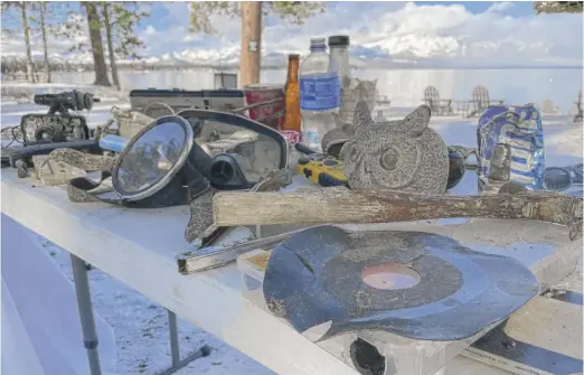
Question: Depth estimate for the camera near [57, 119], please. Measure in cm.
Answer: 151.3

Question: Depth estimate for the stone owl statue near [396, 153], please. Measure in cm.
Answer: 91.2

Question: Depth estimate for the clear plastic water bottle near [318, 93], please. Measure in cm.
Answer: 135.0

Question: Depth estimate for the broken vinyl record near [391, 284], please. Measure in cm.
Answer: 74.0

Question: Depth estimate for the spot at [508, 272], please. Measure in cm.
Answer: 73.5

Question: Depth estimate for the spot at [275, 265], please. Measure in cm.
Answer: 74.9

